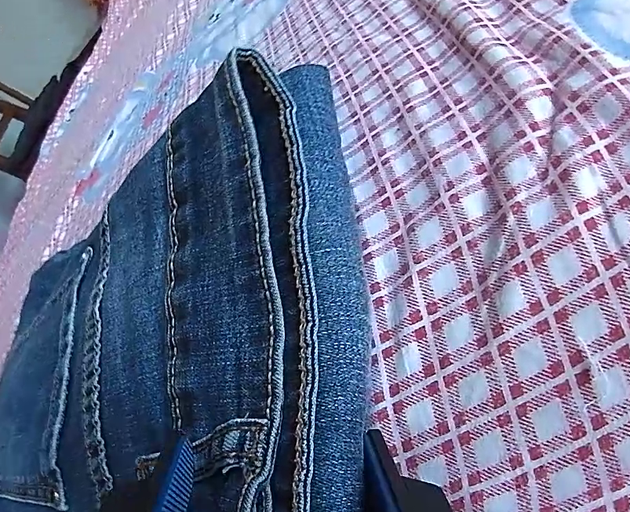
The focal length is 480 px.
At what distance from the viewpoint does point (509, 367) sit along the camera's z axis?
0.338ft

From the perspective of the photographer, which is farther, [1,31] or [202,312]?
[1,31]

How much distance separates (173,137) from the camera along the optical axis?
167mm

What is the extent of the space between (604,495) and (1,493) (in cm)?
27.0

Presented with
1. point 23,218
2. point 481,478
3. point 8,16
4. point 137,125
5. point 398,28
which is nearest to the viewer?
point 481,478

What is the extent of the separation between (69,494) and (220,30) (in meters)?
0.337

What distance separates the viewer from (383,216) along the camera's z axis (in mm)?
150

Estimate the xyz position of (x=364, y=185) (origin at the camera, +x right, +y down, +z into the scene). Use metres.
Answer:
(0.017, -0.024, 0.161)

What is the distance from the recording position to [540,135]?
0.401 ft

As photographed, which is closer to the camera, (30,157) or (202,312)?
(202,312)

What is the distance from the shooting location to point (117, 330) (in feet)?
0.518

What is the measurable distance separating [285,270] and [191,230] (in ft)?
0.131

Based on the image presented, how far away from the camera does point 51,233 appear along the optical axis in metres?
0.433

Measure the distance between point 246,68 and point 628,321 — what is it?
0.429 feet

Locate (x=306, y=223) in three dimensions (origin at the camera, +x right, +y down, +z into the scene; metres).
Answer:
(-0.002, -0.009, 0.126)

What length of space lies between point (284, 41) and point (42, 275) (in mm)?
221

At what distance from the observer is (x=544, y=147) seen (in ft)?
0.395

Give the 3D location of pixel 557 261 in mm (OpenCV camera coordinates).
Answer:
(58, 0, 106)

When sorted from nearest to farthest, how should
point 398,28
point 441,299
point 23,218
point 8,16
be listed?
point 441,299 → point 398,28 → point 23,218 → point 8,16

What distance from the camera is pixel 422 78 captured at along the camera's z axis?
16.7 cm

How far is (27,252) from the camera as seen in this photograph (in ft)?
1.619

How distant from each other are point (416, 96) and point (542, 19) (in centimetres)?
5.5
